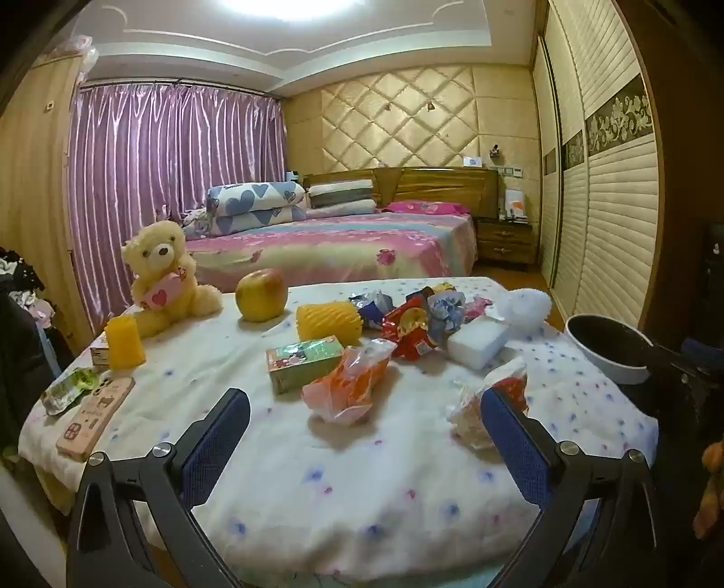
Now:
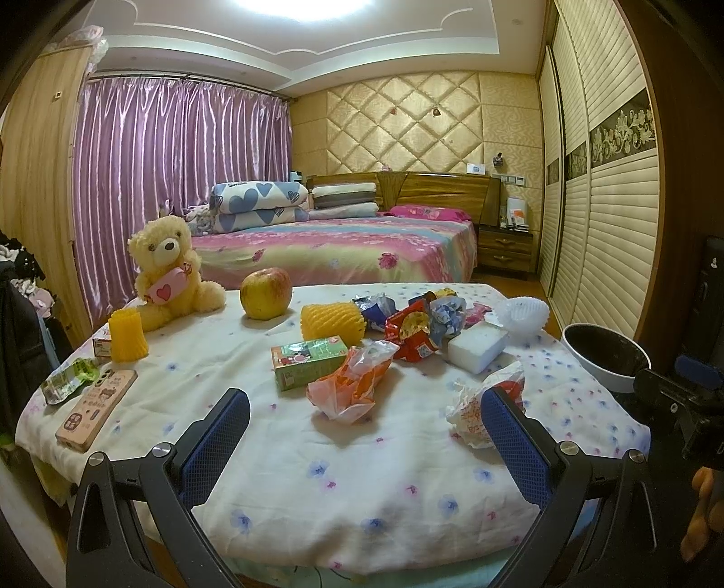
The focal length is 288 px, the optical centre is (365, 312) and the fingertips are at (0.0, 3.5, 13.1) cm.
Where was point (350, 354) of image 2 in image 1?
[346, 354]
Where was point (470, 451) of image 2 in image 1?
[472, 451]
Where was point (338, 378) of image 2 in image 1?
[333, 380]
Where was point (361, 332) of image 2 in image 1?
[358, 330]
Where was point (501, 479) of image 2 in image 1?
[504, 480]
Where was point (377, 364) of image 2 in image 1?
[374, 364]
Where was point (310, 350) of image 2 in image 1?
[305, 351]
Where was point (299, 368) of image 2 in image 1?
[294, 370]
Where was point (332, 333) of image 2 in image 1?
[328, 332]
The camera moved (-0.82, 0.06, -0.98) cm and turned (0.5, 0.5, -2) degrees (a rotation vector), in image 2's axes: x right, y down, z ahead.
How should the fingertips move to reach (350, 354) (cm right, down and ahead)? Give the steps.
In image 1: (346, 354)
Lens distortion: small
With the camera's turn undone = (346, 354) rotated by (-0.5, -0.5, 2) degrees = (342, 356)
Shift in x = 342 - 350 = -8 px, too small to triangulate
Estimated depth ≈ 32.3 cm
Right of the camera = (x - centre x) * depth / focal length = (350 - 365) * 32.3 / 288 = -1.7 cm
Down from the camera = (y - centre y) * depth / focal length = (354 - 312) * 32.3 / 288 = 4.7 cm
From the fingertips = (right, down, depth) - fingertips = (-1.7, 4.7, 32.3) - (0.0, 3.5, 13.1) = (-1.7, 1.2, 19.2) cm
Between the fingers? no
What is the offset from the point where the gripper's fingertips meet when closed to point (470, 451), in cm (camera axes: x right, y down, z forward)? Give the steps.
In image 1: (472, 451)
Lens distortion: too large to triangulate
Estimated depth ≈ 23.5 cm
Right of the camera ≈ 9.9 cm
Down from the camera ≈ 13.1 cm
From the fingertips = (right, down, depth) - fingertips = (9.9, 13.1, 23.5) - (0.0, 3.5, 13.1) = (9.9, 9.6, 10.4) cm
Between the fingers? no
